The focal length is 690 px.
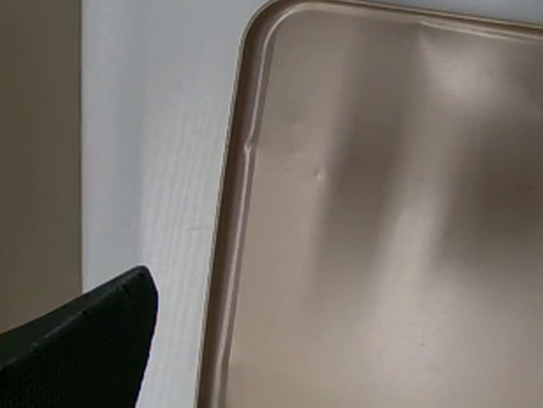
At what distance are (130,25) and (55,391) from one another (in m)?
0.188

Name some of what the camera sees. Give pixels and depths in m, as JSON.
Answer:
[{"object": "box lid", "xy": [512, 312], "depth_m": 0.231}]

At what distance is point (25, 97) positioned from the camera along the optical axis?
0.252 m

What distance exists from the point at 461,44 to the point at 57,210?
162mm

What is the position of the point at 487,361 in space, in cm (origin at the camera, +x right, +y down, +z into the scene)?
(7.7, 5.6, 23.7)

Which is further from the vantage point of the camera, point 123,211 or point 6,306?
point 123,211

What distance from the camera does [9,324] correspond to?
0.255 metres

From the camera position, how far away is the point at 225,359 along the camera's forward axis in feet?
0.901

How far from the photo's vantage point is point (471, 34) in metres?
0.222

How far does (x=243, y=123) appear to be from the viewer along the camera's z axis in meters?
0.255

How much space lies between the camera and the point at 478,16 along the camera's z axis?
22.0 centimetres

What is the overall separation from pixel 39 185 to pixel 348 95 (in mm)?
117

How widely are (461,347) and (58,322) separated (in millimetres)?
163

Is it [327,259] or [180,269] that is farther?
[180,269]

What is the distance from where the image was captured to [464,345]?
239mm

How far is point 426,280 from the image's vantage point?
0.789 feet

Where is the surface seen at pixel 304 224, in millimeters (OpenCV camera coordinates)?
(13, 7, 254)

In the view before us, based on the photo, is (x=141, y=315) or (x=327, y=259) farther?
(x=327, y=259)
